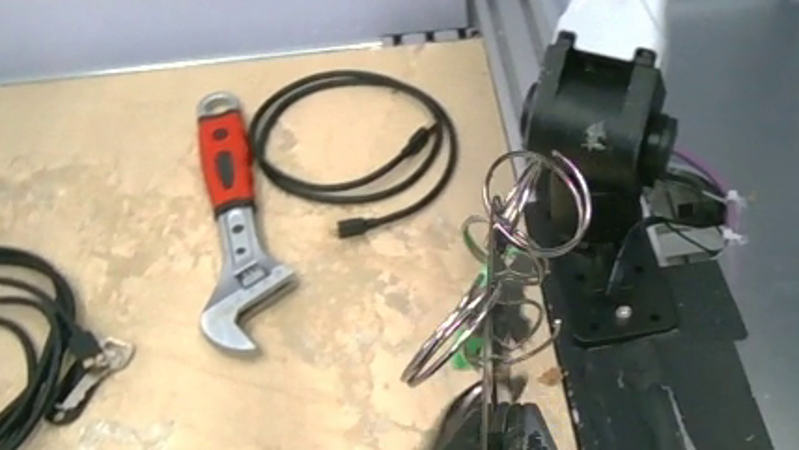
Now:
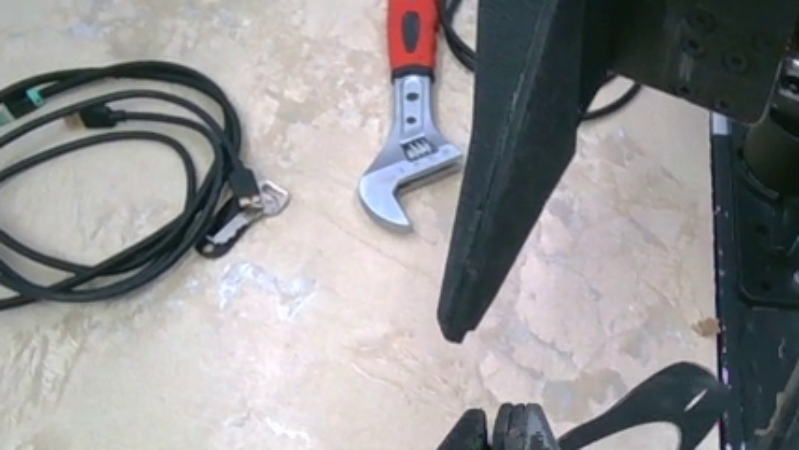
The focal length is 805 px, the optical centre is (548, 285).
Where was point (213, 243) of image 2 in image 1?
[63, 410]
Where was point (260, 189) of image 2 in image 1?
[103, 347]
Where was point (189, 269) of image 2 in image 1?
[43, 441]
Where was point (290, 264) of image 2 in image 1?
[145, 412]
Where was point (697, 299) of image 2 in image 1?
[537, 355]
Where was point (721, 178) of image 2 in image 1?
[538, 242]
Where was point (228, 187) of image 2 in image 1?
[70, 353]
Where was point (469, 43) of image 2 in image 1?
[284, 169]
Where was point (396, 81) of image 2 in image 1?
[220, 217]
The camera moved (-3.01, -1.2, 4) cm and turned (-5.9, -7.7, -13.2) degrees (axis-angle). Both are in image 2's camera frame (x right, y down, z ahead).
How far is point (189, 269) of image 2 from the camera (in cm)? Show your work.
In image 1: (43, 441)
Lens distortion: small
Corrected for the turn = (43, 441) rotated by (5.9, 7.7, 13.2) degrees = (174, 251)
Shift in y = 251 - 269 = -18 px
Pixels from centre = 251 - 285 = -34 px
Depth = (focal length × move down - pixels from centre × move ahead) / shift = (805 × (-1.2) - (-34) × 4) / (-18) = (-966 - (-136)) / (-18) = -830 / (-18) = 46.1 cm
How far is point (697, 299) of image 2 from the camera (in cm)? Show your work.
In image 1: (537, 355)
Lens distortion: small
Corrected for the turn = (537, 355) rotated by (5.9, 7.7, 13.2) degrees = (638, 281)
Shift in x = 638 - 697 = -59 px
Pixels from centre = 638 - 548 = 90 px
Depth = (focal length × move right - pixels from centre × move ahead) / shift = (805 × (-3.01) - 90 × 4) / (-59) = (-2423.05 - 360) / (-59) = -2783.05 / (-59) = 47.2 cm
